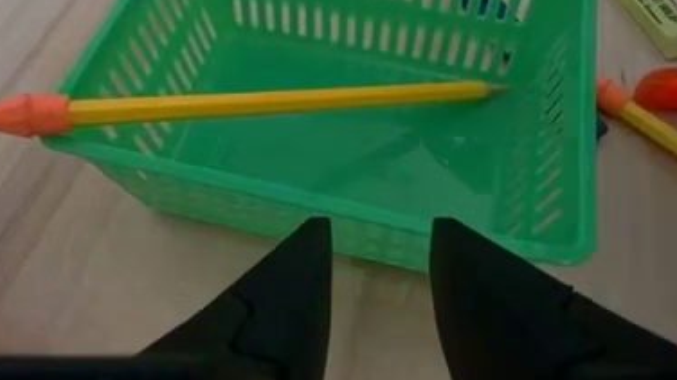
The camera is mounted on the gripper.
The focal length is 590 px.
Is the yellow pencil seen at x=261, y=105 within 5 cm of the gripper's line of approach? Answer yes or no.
Yes
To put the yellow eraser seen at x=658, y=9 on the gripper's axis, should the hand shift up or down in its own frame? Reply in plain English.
In the gripper's own frame, the vertical direction toward the yellow eraser seen at x=658, y=9 is up.
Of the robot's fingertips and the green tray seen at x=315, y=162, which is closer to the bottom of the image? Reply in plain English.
The robot's fingertips are nearer the bottom of the image than the green tray seen at x=315, y=162.
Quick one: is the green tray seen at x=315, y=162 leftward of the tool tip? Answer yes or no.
Yes
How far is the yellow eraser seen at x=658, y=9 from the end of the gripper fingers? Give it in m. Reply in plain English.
From the end effector fingertips to the yellow eraser seen at x=658, y=9 it is 0.219 m.
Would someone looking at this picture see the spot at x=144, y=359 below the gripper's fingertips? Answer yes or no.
Yes.
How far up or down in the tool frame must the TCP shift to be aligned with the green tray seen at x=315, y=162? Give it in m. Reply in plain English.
The gripper's vertical error to the green tray seen at x=315, y=162, expressed in its own frame, is 0.025 m down.
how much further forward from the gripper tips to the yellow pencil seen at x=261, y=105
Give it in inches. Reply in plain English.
The gripper's remaining advance to be level with the yellow pencil seen at x=261, y=105 is 3.5 in.
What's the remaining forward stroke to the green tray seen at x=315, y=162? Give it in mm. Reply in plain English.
Along the tool axis, the green tray seen at x=315, y=162 sits beyond the tool tip by 109 mm.
